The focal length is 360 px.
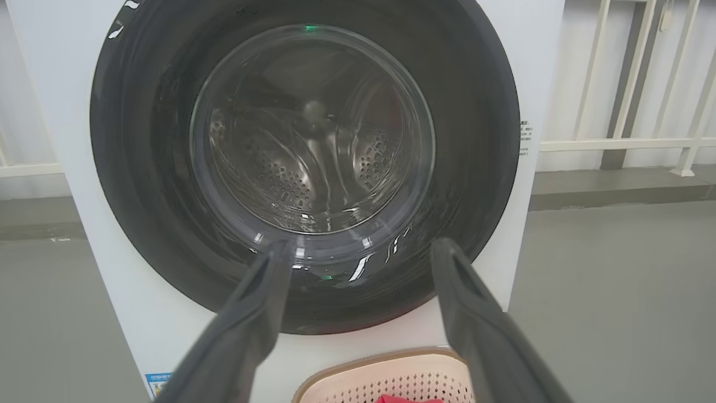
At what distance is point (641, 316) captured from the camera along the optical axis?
90.1cm

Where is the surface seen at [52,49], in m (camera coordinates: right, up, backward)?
(-0.316, 0.159, -0.370)

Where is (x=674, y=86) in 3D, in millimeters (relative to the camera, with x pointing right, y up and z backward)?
(1201, 440, -1331)

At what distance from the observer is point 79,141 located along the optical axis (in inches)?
16.34

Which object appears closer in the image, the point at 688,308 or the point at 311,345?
the point at 311,345

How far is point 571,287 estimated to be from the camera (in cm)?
102.1

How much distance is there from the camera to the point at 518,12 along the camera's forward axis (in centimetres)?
40.2

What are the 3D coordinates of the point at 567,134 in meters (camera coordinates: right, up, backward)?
(0.856, 0.273, -1.464)

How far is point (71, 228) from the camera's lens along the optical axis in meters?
1.137

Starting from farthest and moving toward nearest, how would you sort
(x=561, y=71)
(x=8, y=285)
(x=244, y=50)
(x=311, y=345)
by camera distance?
(x=561, y=71)
(x=8, y=285)
(x=311, y=345)
(x=244, y=50)

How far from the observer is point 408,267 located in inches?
20.36

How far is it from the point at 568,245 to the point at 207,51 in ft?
4.137

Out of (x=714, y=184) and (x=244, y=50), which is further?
(x=714, y=184)

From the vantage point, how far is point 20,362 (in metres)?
0.682

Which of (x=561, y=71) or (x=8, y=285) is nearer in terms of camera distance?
(x=8, y=285)

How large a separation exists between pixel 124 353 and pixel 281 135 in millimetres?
598

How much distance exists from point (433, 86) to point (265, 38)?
0.674 feet

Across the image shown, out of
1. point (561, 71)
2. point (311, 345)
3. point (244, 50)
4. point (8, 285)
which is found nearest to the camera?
point (244, 50)

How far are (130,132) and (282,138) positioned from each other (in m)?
0.177

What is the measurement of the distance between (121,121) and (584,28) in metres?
1.527

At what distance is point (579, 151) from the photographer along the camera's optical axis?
1.491m

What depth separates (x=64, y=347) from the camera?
0.727m

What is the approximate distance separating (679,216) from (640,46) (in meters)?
0.730
